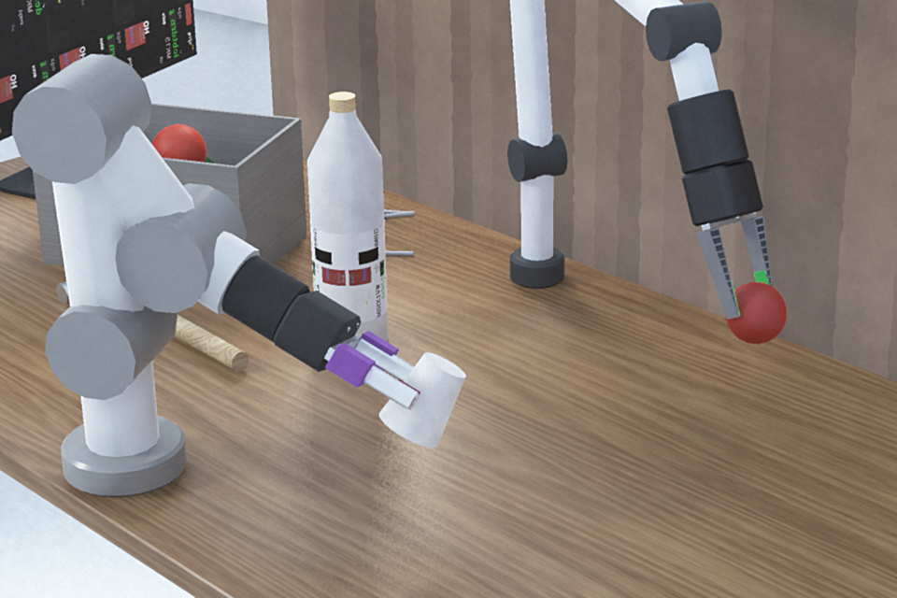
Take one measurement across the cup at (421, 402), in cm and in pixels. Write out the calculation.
Physical span ≈ 8.7 cm
Opposite edges: (404, 437), (443, 359)
Span in the image = √((443 - 404)² + (437 - 359)²) = 87 px
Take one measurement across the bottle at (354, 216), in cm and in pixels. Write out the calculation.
Physical span ≈ 8.6 cm
Opposite edges: (310, 218), (383, 215)
Span in the image = √((383 - 310)² + (218 - 215)²) = 73 px
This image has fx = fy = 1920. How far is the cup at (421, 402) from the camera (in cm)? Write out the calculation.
Distance = focal length × physical span / span in the image = 1920 × 8.7 / 87 = 192.0 cm
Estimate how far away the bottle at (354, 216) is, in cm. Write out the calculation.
Distance = focal length × physical span / span in the image = 1920 × 8.6 / 73 = 226.2 cm
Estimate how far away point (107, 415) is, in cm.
199.7
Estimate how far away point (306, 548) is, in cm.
191.1
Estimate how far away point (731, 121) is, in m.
1.951
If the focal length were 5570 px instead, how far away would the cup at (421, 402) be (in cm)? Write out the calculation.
Distance = focal length × physical span / span in the image = 5570 × 8.7 / 87 = 557.0 cm
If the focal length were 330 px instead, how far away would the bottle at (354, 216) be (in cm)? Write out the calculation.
Distance = focal length × physical span / span in the image = 330 × 8.6 / 73 = 38.9 cm
